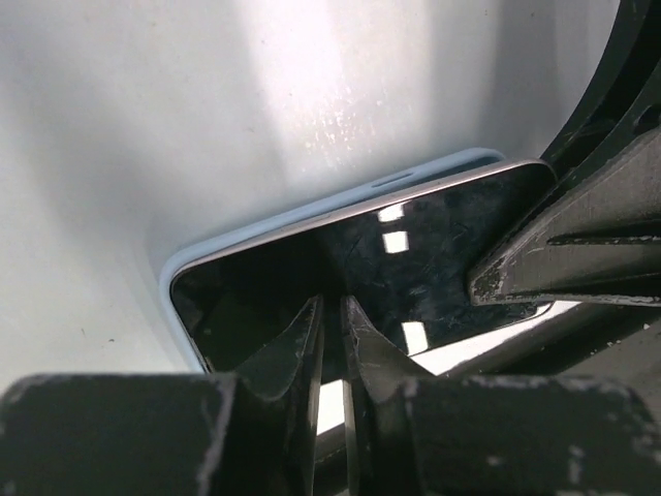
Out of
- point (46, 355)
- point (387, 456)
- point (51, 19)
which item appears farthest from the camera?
point (46, 355)

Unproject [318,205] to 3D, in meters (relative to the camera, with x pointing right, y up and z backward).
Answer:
(-0.005, 0.016, -0.158)

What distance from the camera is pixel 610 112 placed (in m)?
0.137

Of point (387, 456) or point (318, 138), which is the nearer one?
point (387, 456)

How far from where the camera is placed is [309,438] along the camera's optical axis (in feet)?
0.284

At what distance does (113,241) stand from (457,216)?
122mm

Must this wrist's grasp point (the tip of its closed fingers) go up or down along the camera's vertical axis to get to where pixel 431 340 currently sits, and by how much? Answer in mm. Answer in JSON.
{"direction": "down", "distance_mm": 23}

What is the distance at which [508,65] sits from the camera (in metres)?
0.169

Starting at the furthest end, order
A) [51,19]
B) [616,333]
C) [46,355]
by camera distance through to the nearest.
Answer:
[616,333], [46,355], [51,19]

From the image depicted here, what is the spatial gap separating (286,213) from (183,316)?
53mm

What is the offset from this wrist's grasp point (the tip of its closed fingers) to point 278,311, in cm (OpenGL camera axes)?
(-1.8, -0.6, 0.0)

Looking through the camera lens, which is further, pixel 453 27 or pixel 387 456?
pixel 453 27

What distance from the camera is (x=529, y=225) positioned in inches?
5.51

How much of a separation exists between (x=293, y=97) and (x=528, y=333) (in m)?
0.180

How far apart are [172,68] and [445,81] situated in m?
0.102

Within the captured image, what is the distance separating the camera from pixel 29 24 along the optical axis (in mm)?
114

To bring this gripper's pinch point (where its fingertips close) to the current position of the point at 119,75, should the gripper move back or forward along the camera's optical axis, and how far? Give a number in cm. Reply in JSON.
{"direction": "back", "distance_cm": 2.5}

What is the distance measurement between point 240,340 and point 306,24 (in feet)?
0.374

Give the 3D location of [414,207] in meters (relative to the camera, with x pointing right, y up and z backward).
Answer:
(0.029, 0.014, -0.145)

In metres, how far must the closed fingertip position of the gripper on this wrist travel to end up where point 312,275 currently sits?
0.009

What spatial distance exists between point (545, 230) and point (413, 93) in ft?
0.234

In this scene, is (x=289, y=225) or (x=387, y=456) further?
(x=289, y=225)

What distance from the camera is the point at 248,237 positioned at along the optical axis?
0.151 m

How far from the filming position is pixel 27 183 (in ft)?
0.410

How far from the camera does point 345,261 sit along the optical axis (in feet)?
0.484

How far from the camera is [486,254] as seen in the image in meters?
0.154

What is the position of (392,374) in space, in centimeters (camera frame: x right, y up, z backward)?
(1.2, -2.5, -7.7)
